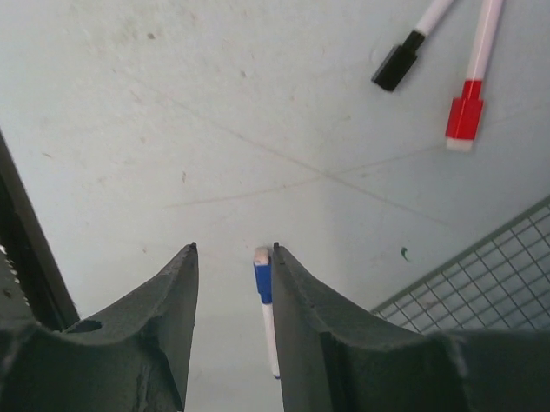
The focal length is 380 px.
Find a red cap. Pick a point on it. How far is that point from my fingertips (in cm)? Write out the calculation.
Where the fingertips would meet: at (233, 251), depth ≈ 14.9 cm
Red cap: at (466, 112), depth ≈ 21.4 cm
Forward = object depth - fingertip depth = 21.4 - 14.9 = 6.5 cm
Right of the fingertips ≈ 13.3 cm
Down from the fingertips ≈ -7.2 cm
Distance = √(forward² + right² + down²) = √(6.5² + 13.3² + (-7.2)²) = 16.5 cm
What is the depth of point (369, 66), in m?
0.220
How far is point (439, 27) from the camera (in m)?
0.211
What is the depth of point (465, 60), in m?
0.215
